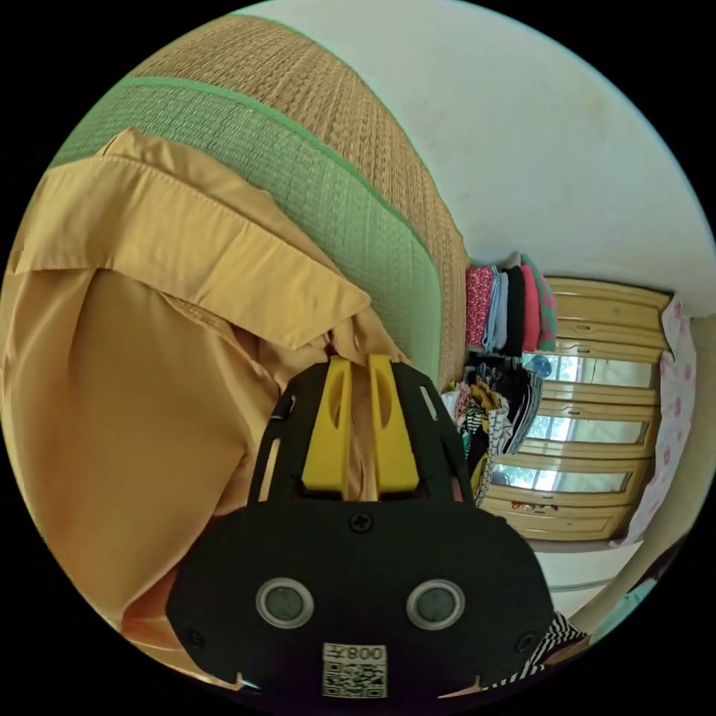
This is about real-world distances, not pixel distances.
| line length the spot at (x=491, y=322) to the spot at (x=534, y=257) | 536 mm |
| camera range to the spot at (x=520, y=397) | 910 mm |
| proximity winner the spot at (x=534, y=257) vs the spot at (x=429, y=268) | The spot at (x=429, y=268) |
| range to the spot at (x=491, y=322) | 924 mm |
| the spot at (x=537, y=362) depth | 1191 mm |
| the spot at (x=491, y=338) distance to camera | 934 mm |
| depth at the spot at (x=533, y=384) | 890 mm |
